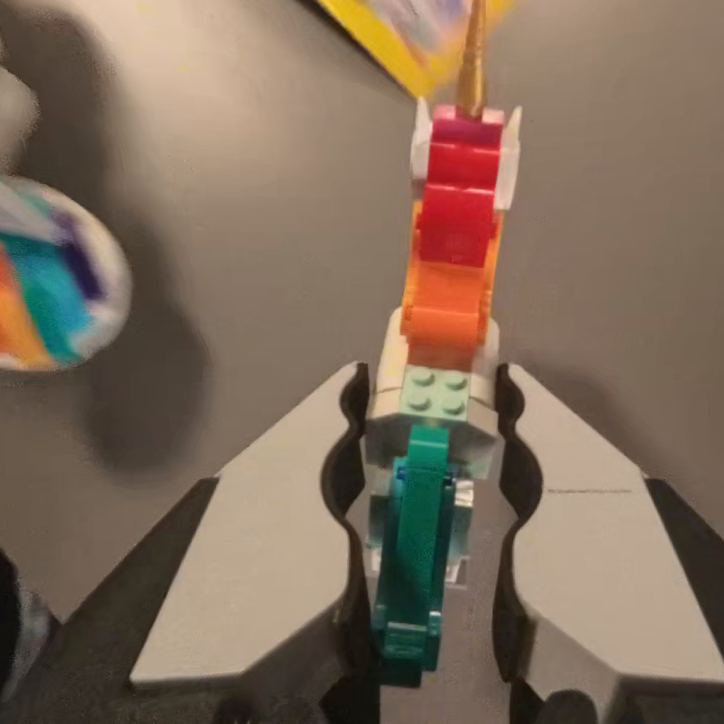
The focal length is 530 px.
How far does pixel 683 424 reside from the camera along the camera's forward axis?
0.20 meters

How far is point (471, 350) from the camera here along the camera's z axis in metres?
0.13

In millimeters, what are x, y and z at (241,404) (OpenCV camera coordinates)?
(-48, 21, 234)

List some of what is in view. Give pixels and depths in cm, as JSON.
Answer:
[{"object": "white lego unicorn", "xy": [449, 235], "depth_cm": 13.0}, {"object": "rainbow disc", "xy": [5, 280], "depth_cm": 19.9}]

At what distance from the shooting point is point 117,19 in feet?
0.86

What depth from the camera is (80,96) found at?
0.26 meters

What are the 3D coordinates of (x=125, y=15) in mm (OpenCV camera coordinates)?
(-96, -144, 263)

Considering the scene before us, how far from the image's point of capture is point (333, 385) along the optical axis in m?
0.12

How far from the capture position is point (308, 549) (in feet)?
0.26

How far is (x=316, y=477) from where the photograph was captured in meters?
0.10

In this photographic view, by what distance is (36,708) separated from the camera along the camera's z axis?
62mm

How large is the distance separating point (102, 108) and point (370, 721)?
0.28 m

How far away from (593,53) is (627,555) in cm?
23.3
